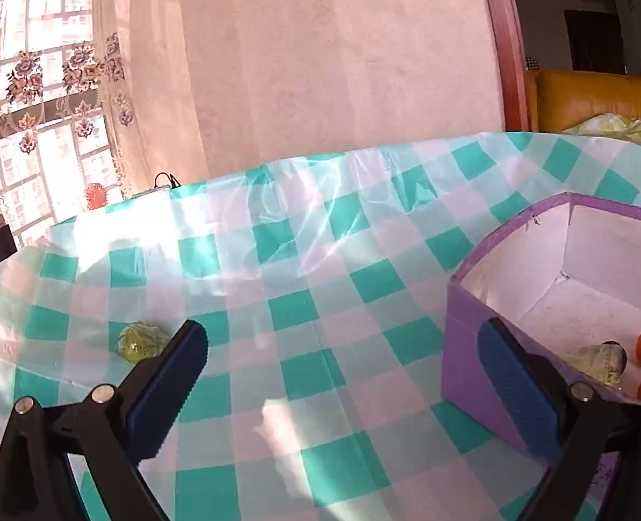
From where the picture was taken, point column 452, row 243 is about 0.427 m away.
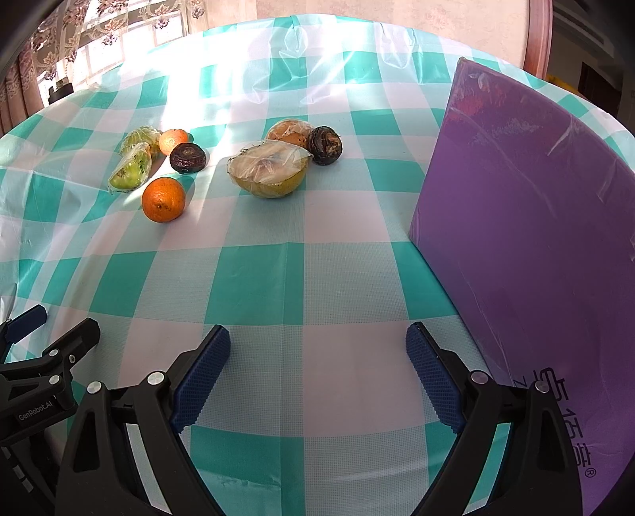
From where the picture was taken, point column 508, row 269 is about 0.078 m away.
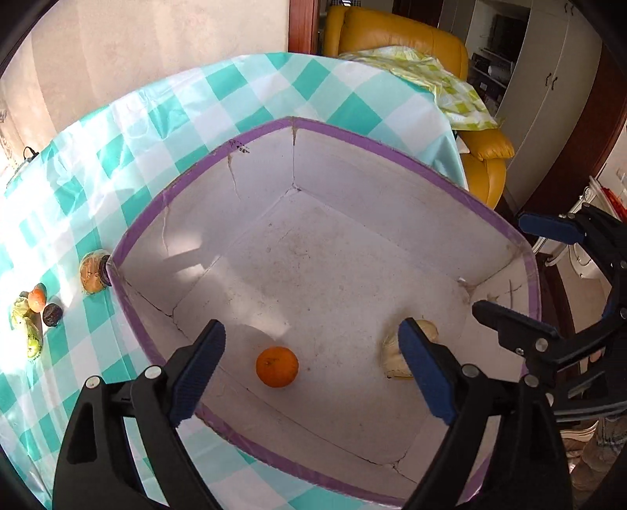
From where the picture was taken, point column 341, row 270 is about 0.273 m away.
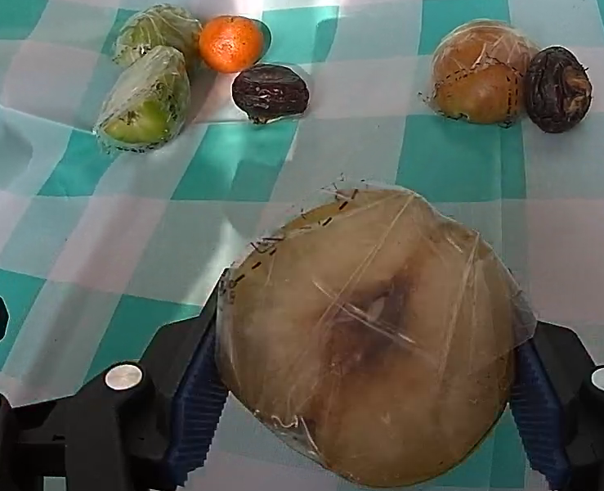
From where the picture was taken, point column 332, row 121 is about 0.253 m away.
